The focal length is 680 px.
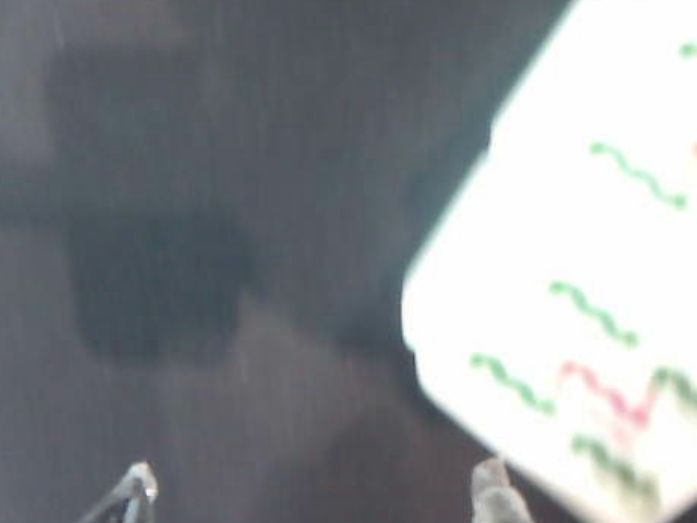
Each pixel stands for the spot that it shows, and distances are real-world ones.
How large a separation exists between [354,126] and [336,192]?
0.046 feet

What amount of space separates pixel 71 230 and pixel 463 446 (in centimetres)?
9.7

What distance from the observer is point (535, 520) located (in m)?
0.161

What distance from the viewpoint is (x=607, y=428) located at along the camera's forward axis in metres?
0.105

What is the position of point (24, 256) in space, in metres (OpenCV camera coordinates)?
(-0.069, -0.001, 0.151)

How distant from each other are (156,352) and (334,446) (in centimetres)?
4.5

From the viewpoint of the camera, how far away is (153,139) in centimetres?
13.9

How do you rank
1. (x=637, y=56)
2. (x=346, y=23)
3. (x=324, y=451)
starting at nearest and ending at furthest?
(x=637, y=56) < (x=346, y=23) < (x=324, y=451)

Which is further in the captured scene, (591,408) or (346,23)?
(346,23)

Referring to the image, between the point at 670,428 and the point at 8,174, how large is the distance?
0.438 ft

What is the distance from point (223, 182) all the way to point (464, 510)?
0.093m

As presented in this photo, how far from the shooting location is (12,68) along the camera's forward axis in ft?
0.452

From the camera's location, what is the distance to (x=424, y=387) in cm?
15.1

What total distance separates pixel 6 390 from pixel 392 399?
0.089 meters

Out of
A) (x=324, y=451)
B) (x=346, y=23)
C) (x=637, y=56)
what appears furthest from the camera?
(x=324, y=451)

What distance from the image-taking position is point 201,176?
14.1 centimetres

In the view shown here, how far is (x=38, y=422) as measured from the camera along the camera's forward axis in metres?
0.166

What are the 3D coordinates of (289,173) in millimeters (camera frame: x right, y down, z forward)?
(-12, -18, 138)

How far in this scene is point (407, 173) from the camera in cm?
13.5

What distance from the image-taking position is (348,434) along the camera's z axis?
0.158 meters

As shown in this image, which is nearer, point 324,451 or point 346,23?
point 346,23

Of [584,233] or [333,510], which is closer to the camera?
[584,233]

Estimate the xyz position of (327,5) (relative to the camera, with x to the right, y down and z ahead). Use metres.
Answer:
(-0.004, -0.048, 0.127)
